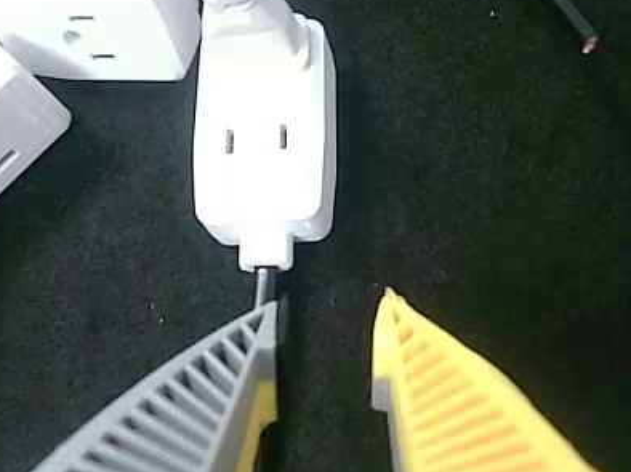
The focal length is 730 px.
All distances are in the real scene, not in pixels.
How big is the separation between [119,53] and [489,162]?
9.3 cm

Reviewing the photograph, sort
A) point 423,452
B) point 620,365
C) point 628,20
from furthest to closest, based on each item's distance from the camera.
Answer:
1. point 628,20
2. point 620,365
3. point 423,452

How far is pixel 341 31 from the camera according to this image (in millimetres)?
188

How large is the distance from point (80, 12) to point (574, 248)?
0.410 ft

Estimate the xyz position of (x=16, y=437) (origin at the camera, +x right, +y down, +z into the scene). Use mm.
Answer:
(-68, 46, 169)

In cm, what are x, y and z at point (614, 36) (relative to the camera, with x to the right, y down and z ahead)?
(7.4, -4.9, 17.8)

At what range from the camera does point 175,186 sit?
182 millimetres

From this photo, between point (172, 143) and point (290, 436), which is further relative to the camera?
point (172, 143)

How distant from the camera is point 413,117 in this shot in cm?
17.8

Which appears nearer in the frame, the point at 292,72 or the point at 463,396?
the point at 463,396

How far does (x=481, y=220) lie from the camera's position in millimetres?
169

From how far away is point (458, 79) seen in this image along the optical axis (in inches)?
7.08

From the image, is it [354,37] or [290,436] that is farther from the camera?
[354,37]

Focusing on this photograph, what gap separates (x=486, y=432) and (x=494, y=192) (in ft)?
0.252

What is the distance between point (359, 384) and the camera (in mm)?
162

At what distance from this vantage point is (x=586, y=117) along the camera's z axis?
173 millimetres

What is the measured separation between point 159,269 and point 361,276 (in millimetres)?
49

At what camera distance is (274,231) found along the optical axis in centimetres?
15.8

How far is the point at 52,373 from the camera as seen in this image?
0.565ft

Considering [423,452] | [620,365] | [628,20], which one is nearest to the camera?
[423,452]

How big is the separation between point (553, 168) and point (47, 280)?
124mm

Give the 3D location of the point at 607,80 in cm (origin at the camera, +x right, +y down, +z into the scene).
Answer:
(7.1, -3.8, 17.5)
